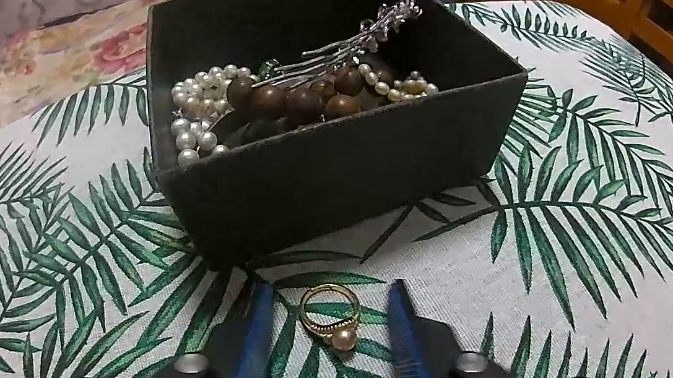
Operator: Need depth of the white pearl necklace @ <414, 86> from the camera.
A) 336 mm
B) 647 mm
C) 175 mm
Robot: C) 175 mm
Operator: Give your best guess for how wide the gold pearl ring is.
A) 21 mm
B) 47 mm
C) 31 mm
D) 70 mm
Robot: A) 21 mm
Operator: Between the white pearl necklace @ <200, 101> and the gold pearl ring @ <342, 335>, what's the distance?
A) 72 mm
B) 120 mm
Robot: B) 120 mm
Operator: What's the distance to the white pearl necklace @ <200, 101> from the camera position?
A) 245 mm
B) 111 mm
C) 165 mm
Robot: C) 165 mm
